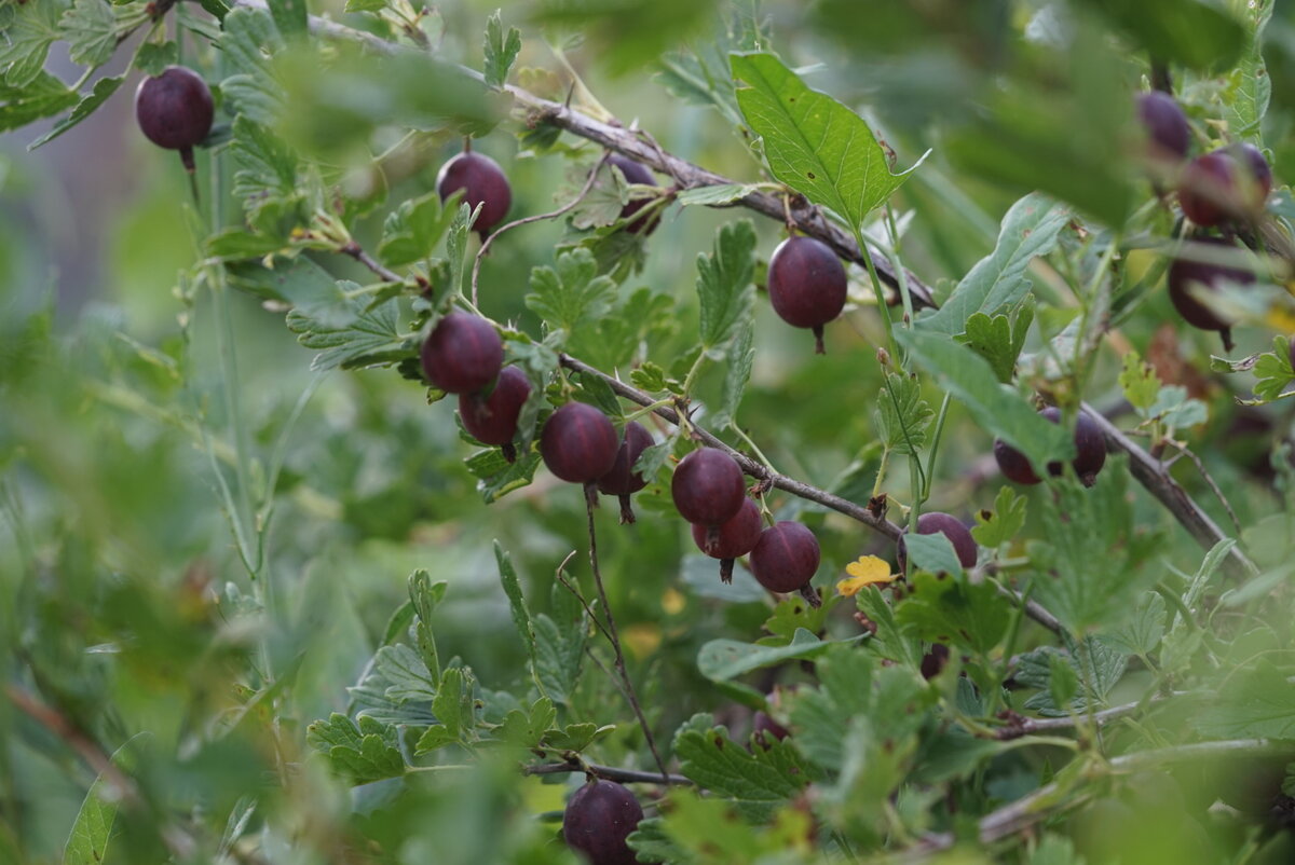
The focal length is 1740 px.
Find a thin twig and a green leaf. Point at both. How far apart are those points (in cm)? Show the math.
Thin twig: pixel (615, 643), depth ≈ 34.7 cm
Green leaf: pixel (814, 139), depth ≈ 33.2 cm
Difference in the image plane ≈ 10.5 cm
Depth difference = 34.7 - 33.2 = 1.5 cm
Straight-line distance = √(difference in the image plane² + depth difference²) = √(10.5² + 1.5²) = 10.6 cm
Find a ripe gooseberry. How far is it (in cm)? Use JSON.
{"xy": [807, 285], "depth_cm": 36.0}
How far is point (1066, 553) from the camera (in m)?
0.283
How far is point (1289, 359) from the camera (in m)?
0.337
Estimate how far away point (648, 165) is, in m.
0.383
